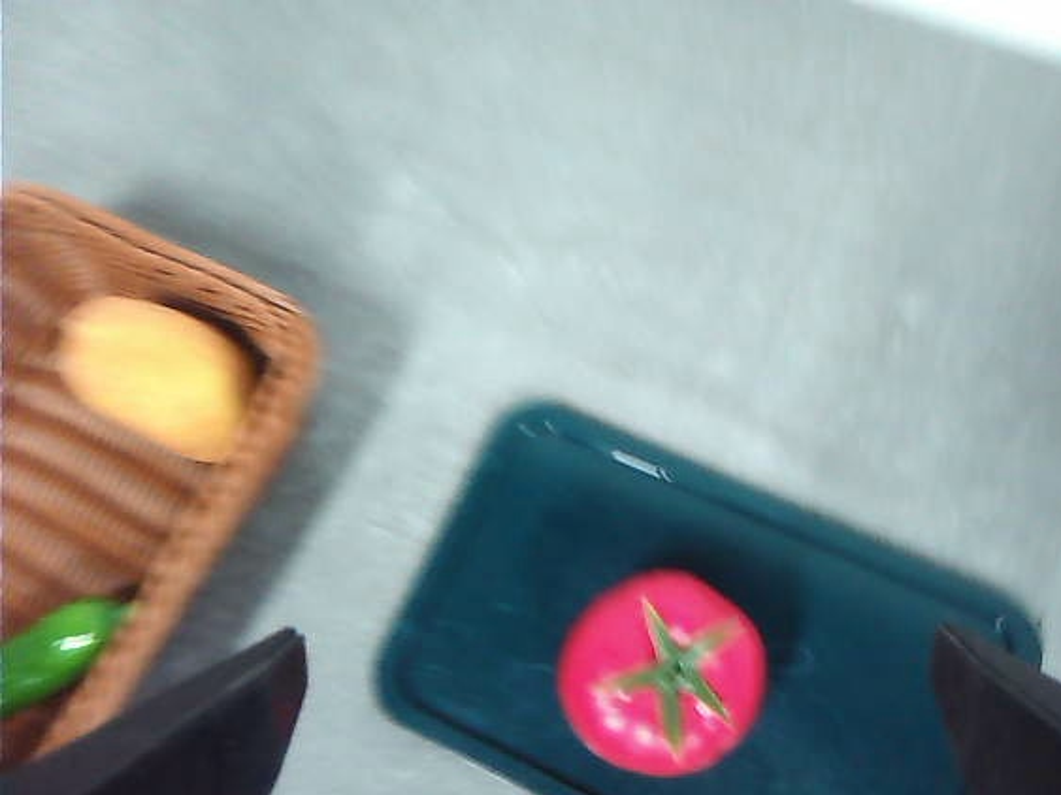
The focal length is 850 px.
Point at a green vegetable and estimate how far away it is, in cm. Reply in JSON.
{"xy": [48, 658], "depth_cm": 35.3}
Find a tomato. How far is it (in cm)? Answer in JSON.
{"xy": [664, 660], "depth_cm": 31.5}
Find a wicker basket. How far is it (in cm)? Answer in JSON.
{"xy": [115, 517], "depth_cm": 40.5}
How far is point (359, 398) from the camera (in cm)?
42.3
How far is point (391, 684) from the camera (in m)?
0.38
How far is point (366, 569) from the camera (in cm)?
40.1
